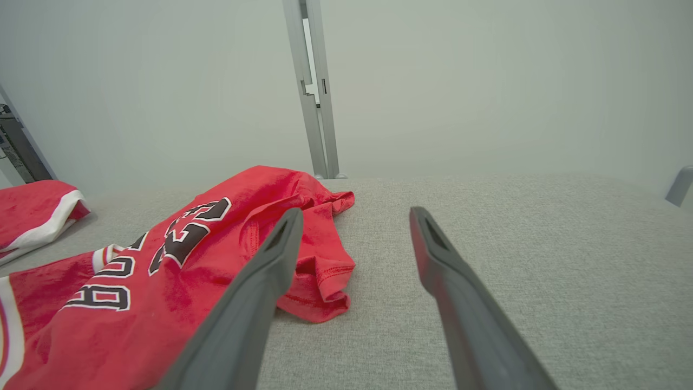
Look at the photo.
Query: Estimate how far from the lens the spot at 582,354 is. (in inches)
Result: 7 in
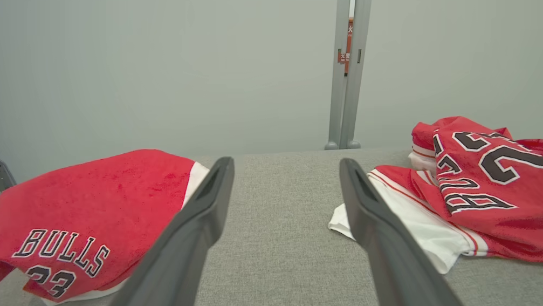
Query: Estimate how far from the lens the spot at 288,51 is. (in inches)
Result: 25 in
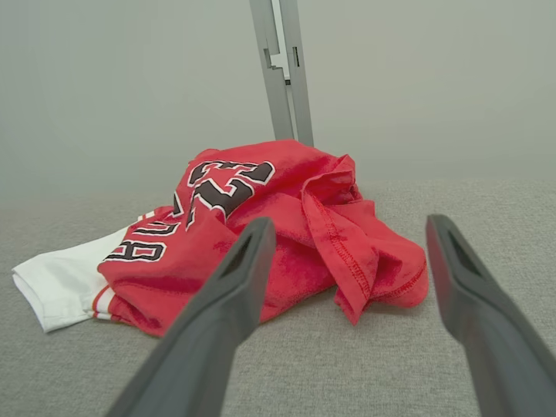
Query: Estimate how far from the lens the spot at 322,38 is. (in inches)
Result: 26 in
